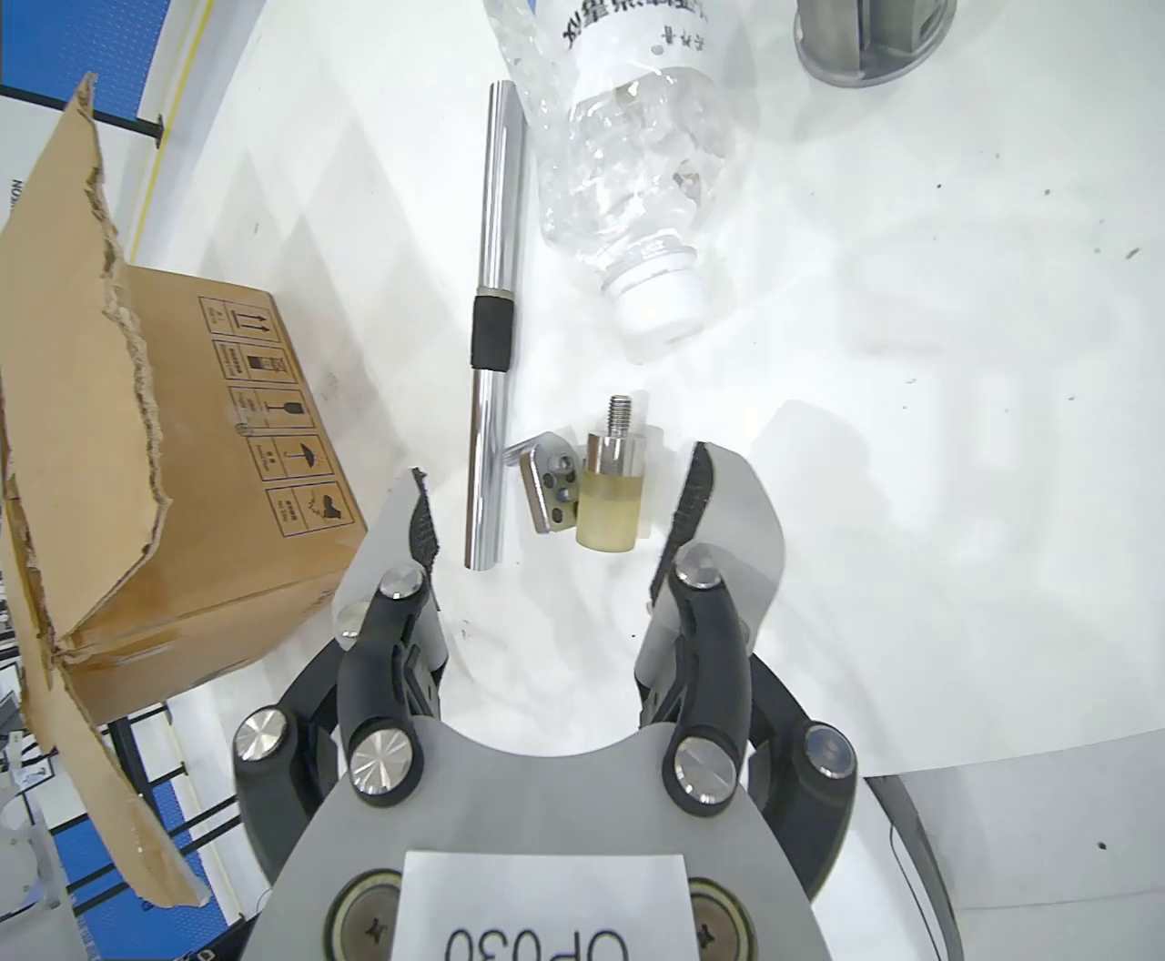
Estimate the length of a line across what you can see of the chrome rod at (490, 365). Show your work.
Real span ≈ 22.6 cm
Endpoints: (480, 570), (506, 81)
Span in the image = sqrt((506 - 480)^2 + (570 - 81)^2) = 490 px
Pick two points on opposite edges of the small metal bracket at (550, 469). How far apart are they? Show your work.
Real span ≈ 4.3 cm
Endpoints: (541, 434), (567, 530)
Span in the image = sqrt((567 - 541)^2 + (530 - 434)^2) = 99 px
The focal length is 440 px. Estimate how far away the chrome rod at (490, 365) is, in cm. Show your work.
Depth = focal length * real span / span in the image = 440 * 22.6 / 490 = 20.3 cm
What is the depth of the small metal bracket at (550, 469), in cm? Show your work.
Depth = focal length * real span / span in the image = 440 * 4.3 / 99 = 19.1 cm
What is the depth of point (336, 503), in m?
0.299
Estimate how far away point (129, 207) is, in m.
2.462
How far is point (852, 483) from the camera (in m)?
0.140
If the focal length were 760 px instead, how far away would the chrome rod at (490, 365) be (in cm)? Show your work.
Depth = focal length * real span / span in the image = 760 * 22.6 / 490 = 35.1 cm
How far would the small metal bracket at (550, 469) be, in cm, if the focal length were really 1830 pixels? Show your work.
Depth = focal length * real span / span in the image = 1830 * 4.3 / 99 = 79.5 cm
